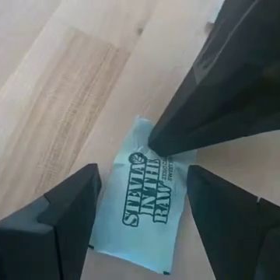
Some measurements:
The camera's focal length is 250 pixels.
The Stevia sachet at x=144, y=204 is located 0.4 inches from the end effector's fingertips.
